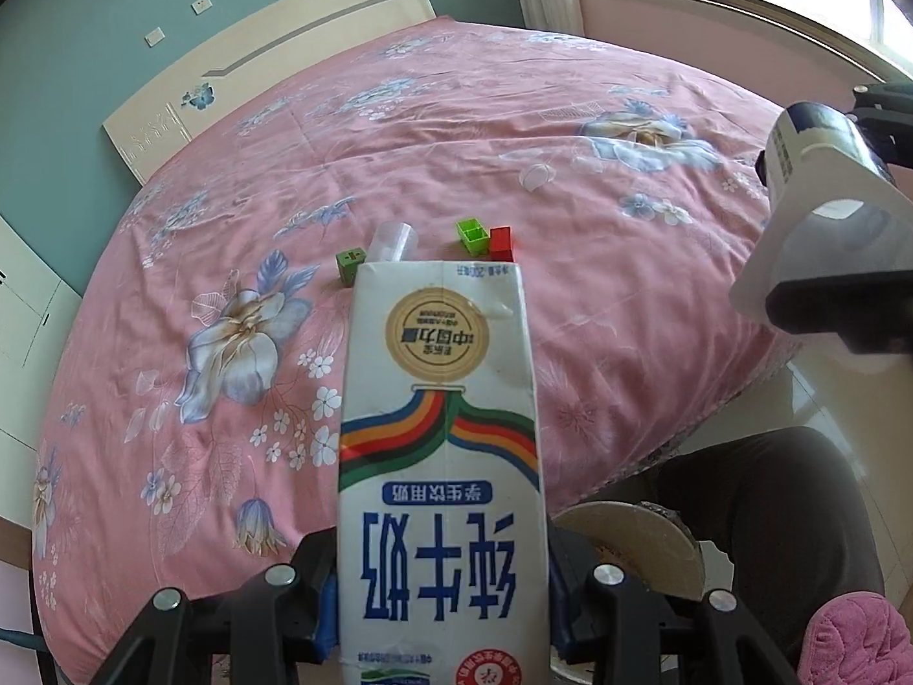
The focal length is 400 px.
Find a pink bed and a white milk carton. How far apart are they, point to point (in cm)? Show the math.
Pink bed: pixel (509, 133), depth ≈ 49.4 cm
White milk carton: pixel (440, 463), depth ≈ 8.9 cm
Offset in the image plane ≈ 42.7 cm
Depth offset = 49.4 − 8.9 = 40.5 cm
Distance = √(offset in the image plane² + depth offset²) = √(42.7² + 40.5²) = 58.9 cm
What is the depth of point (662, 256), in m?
0.31
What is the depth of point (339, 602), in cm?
7.6
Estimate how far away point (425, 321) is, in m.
0.10
